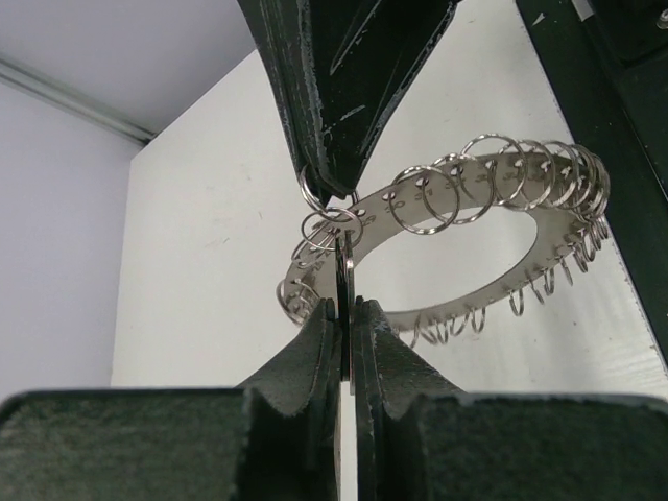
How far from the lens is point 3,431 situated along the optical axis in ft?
0.112

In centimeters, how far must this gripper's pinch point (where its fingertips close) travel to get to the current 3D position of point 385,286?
26.9

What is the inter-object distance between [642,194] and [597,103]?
8.2 centimetres

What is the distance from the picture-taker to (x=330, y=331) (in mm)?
109

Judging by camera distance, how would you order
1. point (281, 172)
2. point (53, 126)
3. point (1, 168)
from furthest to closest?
point (53, 126)
point (1, 168)
point (281, 172)

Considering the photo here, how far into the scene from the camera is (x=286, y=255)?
0.516 m

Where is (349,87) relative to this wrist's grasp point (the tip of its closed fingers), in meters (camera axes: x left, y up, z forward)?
(0.002, 0.073, -0.001)

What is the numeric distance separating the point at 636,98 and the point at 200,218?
0.537 metres

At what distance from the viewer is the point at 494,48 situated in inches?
15.84

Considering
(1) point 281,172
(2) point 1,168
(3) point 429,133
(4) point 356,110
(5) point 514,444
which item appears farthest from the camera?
(2) point 1,168

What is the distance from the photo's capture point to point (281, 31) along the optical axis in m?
0.139

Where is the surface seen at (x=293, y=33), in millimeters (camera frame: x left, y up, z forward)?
(12, 64, 136)

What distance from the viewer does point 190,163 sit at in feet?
2.358

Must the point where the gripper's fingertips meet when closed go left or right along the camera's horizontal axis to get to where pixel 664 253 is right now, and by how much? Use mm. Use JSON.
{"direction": "right", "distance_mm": 206}

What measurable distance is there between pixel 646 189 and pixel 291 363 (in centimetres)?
30.7

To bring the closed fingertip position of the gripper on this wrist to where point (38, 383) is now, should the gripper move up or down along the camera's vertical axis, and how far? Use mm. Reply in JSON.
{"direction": "down", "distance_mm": 162}

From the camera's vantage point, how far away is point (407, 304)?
15.46 inches

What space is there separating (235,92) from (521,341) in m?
0.554

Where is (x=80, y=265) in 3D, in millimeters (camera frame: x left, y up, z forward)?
(398, -24, 734)

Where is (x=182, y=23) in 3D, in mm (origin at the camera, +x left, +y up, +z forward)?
(237, 355, 723)

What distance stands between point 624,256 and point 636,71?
0.455ft

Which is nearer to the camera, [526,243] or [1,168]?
[526,243]

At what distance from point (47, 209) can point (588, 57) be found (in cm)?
75.3

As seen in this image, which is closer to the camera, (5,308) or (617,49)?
(617,49)

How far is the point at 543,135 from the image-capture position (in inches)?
13.79

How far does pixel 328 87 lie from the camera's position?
5.61 inches

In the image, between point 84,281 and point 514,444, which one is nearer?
point 514,444
